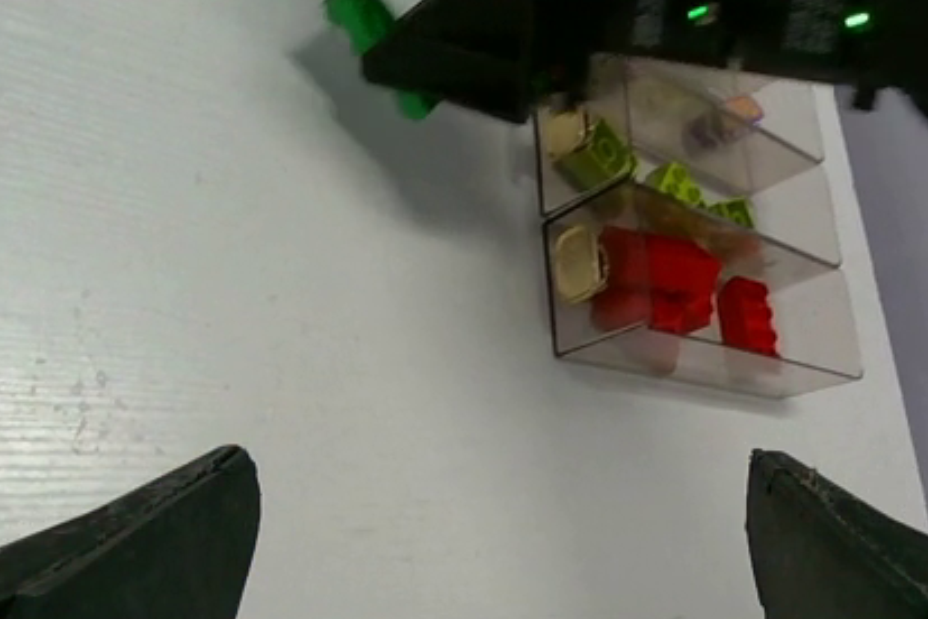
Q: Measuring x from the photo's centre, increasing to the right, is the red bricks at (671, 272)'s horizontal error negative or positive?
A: Positive
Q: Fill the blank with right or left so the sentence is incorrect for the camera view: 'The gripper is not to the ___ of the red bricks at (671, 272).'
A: Left
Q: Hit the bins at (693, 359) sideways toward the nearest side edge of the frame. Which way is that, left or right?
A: Right
